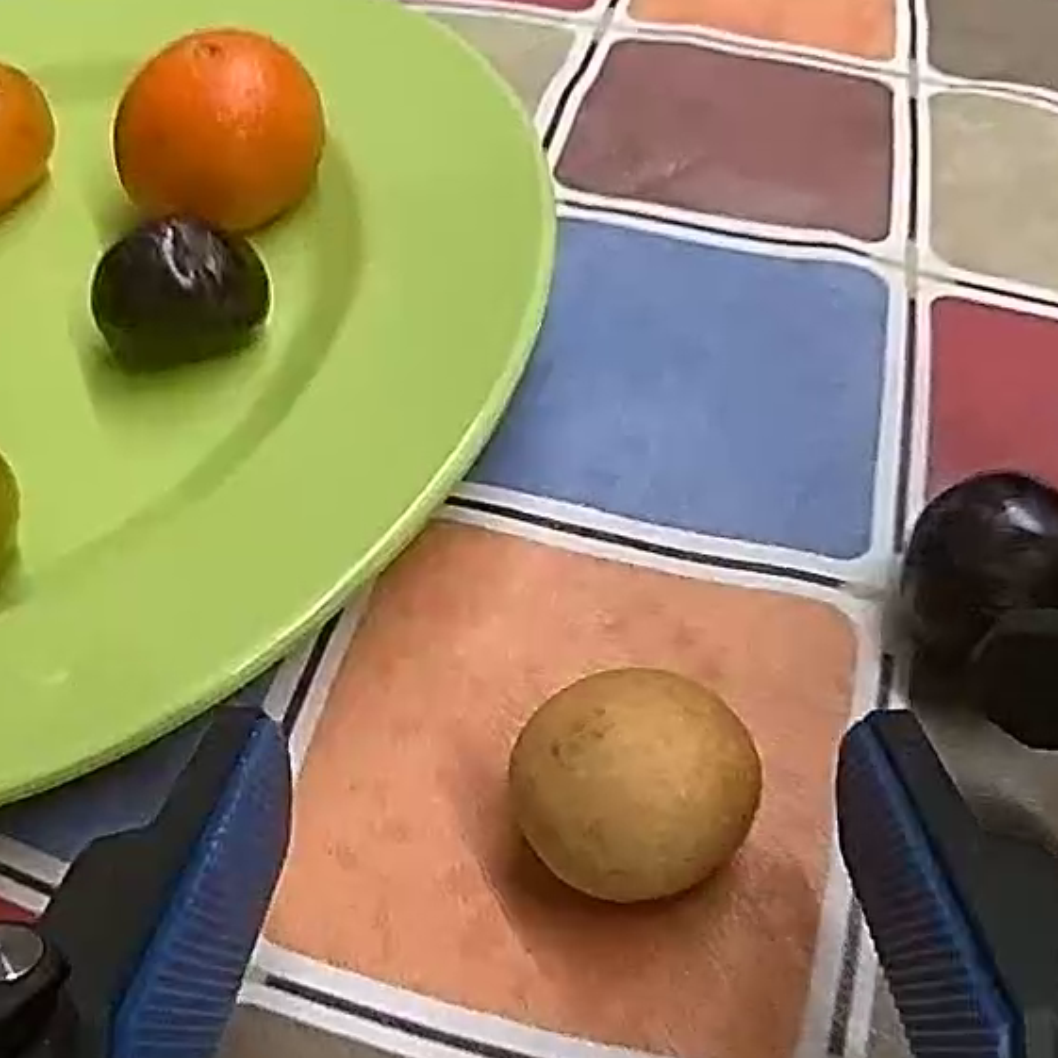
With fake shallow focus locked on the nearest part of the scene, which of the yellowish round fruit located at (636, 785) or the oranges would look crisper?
The yellowish round fruit
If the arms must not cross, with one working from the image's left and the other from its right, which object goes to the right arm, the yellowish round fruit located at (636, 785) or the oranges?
The yellowish round fruit
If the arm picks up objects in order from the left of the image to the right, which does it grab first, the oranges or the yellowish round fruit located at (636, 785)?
The oranges
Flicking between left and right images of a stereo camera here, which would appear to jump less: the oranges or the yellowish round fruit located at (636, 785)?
The oranges
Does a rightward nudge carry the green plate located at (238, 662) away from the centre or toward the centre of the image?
Toward the centre
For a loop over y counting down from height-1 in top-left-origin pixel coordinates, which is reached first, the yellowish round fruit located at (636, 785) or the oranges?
The yellowish round fruit
